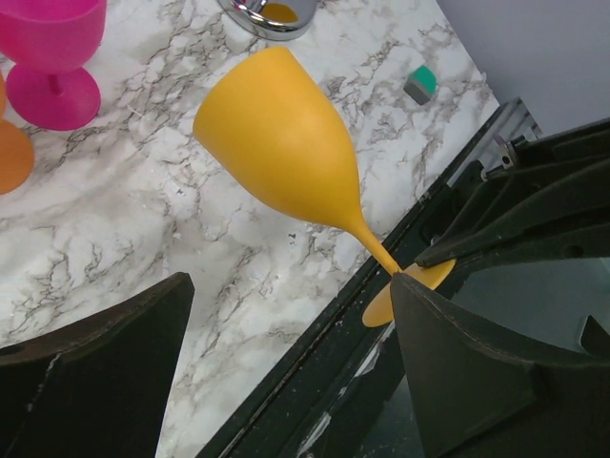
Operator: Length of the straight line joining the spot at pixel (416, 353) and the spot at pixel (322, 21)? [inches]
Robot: 21.1 inches
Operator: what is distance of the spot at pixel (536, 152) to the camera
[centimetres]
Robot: 22.8 centimetres
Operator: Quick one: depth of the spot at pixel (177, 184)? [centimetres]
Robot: 39.5 centimetres
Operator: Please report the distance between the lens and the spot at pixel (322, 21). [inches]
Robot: 20.8 inches
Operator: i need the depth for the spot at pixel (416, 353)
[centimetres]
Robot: 11.6 centimetres
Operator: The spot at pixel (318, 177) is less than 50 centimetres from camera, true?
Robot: yep
